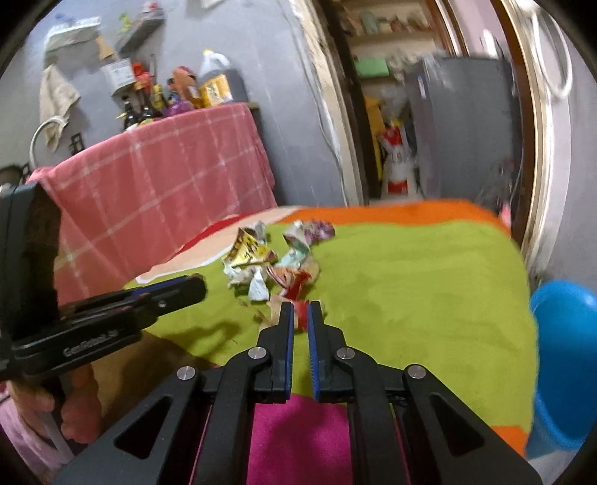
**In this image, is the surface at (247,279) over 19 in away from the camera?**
No

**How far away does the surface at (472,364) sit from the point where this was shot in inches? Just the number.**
3.6

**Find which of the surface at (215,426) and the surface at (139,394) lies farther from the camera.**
surface at (139,394)

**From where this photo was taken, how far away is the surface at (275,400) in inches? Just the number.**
2.6

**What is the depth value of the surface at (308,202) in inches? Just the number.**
30.2

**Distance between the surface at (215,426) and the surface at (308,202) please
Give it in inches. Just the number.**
29.7

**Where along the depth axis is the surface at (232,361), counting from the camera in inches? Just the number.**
2.9

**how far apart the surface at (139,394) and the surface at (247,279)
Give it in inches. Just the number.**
6.3

